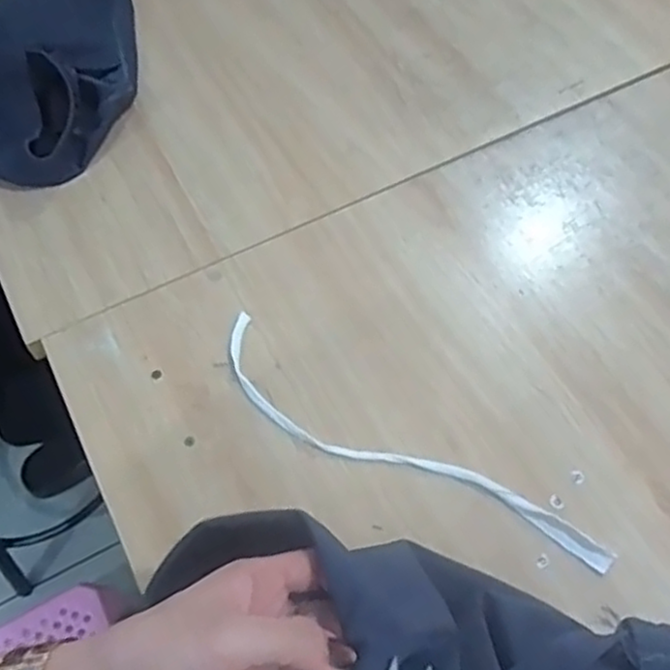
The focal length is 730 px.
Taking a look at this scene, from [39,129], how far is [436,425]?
45.7cm

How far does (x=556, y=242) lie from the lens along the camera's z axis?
649 mm

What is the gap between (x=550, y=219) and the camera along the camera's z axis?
661mm

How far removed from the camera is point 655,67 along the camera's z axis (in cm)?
76.3

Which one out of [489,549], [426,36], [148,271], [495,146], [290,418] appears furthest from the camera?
[426,36]

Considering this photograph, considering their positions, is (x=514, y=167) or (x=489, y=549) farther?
(x=514, y=167)

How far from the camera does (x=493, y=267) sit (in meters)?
0.637

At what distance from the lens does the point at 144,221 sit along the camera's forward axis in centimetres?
66.7

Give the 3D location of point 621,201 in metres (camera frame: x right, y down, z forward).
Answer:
(0.265, -0.124, 0.671)

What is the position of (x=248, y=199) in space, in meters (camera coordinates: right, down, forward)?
(-0.082, -0.127, 0.684)

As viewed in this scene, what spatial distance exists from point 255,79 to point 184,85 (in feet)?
0.245

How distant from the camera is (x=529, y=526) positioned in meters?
0.510

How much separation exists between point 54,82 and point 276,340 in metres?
0.335

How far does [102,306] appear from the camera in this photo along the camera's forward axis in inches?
24.43

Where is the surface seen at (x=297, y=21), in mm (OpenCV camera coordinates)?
(-42, -355, 820)

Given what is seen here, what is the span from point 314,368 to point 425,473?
0.123 meters

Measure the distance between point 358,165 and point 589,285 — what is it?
242 mm

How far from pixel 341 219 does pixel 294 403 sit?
184mm

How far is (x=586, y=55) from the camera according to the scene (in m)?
0.781

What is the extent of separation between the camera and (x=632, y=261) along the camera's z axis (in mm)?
635

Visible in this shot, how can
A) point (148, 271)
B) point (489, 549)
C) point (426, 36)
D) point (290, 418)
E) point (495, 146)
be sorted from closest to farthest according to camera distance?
point (489, 549) → point (290, 418) → point (148, 271) → point (495, 146) → point (426, 36)

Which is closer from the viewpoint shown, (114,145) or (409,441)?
(409,441)
